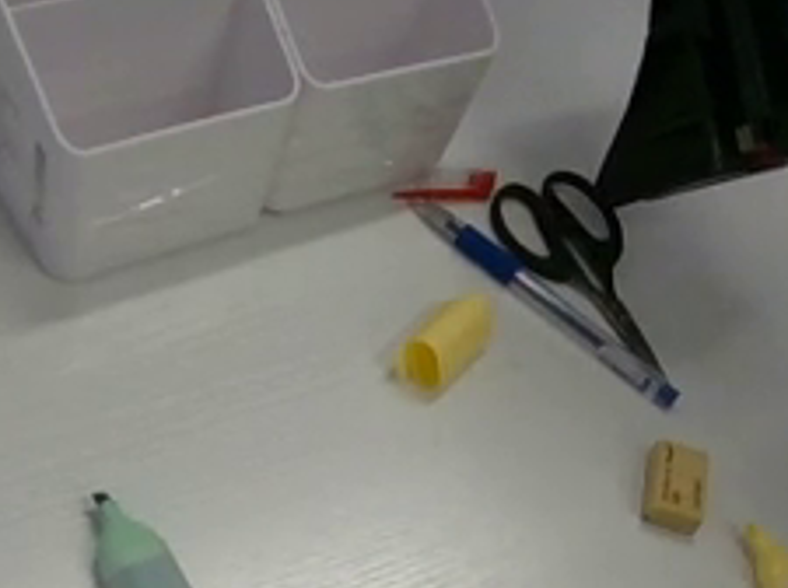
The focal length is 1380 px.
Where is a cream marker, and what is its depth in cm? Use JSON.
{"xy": [779, 568], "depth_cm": 52.4}
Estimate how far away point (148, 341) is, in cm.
50.2
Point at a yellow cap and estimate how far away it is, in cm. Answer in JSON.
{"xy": [443, 348], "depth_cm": 52.0}
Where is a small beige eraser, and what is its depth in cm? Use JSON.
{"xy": [677, 484], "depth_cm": 52.8}
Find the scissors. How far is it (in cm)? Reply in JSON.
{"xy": [555, 232], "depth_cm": 59.1}
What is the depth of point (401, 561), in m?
0.487
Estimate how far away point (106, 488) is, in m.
0.467
